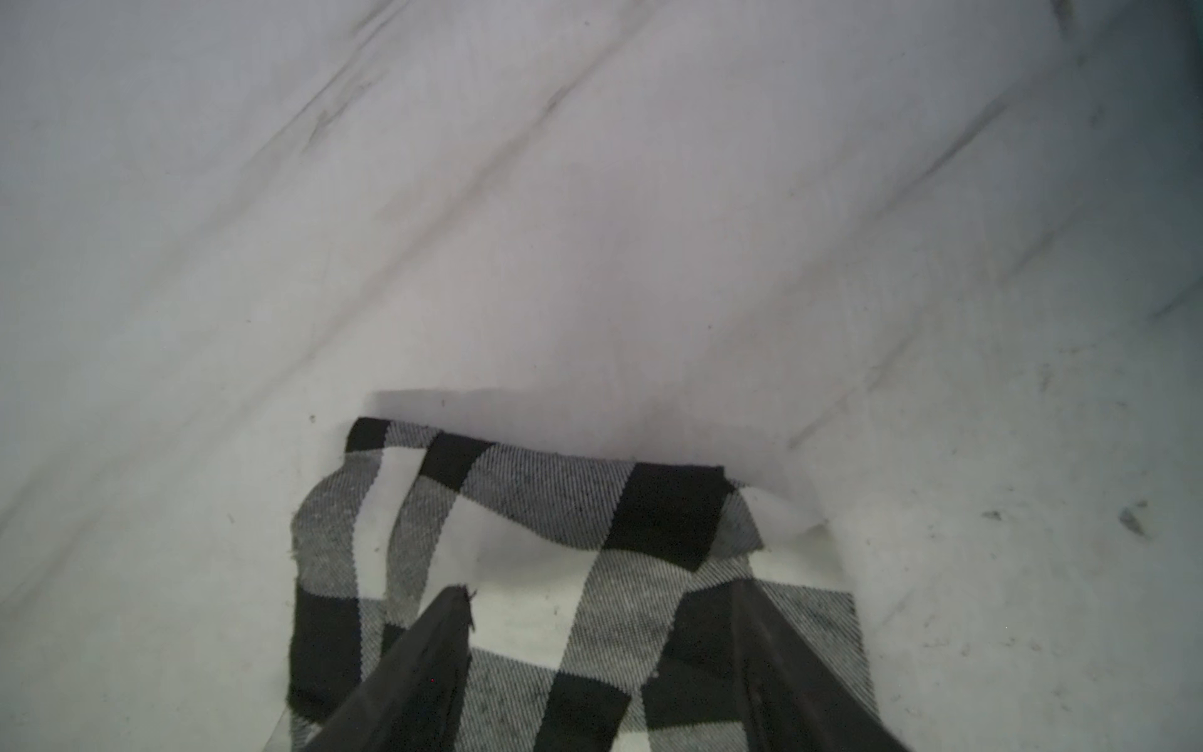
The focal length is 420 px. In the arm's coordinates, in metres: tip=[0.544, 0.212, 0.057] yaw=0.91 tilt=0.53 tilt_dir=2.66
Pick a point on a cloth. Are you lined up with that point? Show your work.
Cloth: at (599, 554)
Going straight down, the gripper lands at: (600, 560)
Offset right in the picture ≈ 0.000 m
Offset up in the picture ≈ 0.002 m
Picture right, in the arm's axes = (cos(yaw), sin(yaw)) = (cos(0.91), sin(0.91)) = (0.614, 0.790)
Picture up, in the arm's axes = (-sin(yaw), cos(yaw)) = (-0.790, 0.614)
Move = offset right * picture right + offset up * picture up = 0.000 * (0.614, 0.790) + 0.002 * (-0.790, 0.614) = (-0.002, 0.001) m
Target = tip + move = (0.544, 0.212) + (-0.002, 0.001) = (0.542, 0.213) m
Distance to move = sqrt((-0.002)^2 + 0.001^2) = 0.002 m
Lined up (within 0.02 m)? 0.002 < 0.02, so yes
